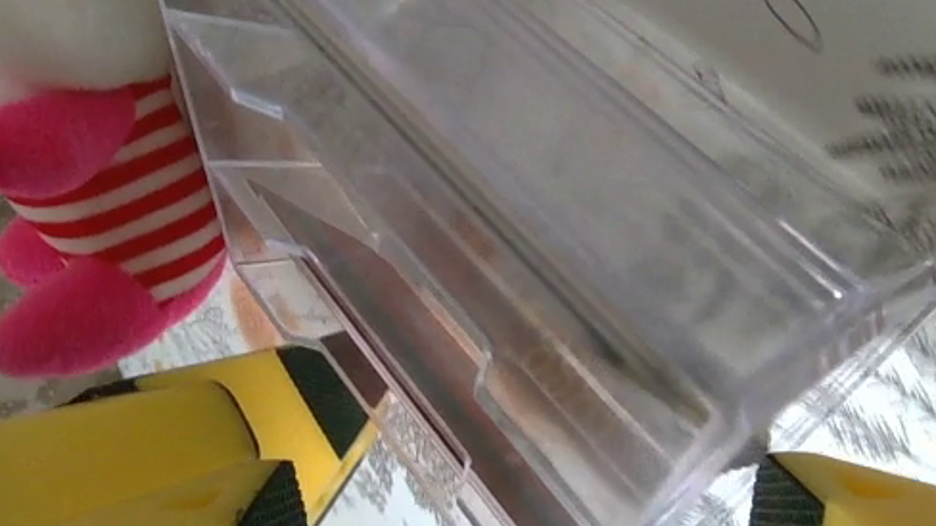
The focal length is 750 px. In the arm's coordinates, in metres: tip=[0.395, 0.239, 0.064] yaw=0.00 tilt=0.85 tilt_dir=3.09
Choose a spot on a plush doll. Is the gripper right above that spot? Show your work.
Plush doll: pixel (35, 47)
Where the gripper would land: (751, 341)
Gap right in the image: about -0.181 m
Gap up in the image: about 0.034 m
Image right, in the arm's axes = (cos(yaw), sin(yaw)) = (cos(0.00), sin(0.00)) = (1.000, 0.000)
Image up, in the arm's axes = (-sin(yaw), cos(yaw)) = (0.000, 1.000)
Move = gap right * image right + gap up * image up = -0.181 * (1.000, 0.000) + 0.034 * (0.000, 1.000) = (-0.181, 0.034) m
Target = tip + move = (0.395, 0.239) + (-0.181, 0.034) = (0.214, 0.273) m
Length of the move = sqrt((-0.181)^2 + 0.034^2) = 0.184 m
Lined up (within 0.02 m)? 0.184 >= 0.02, so no
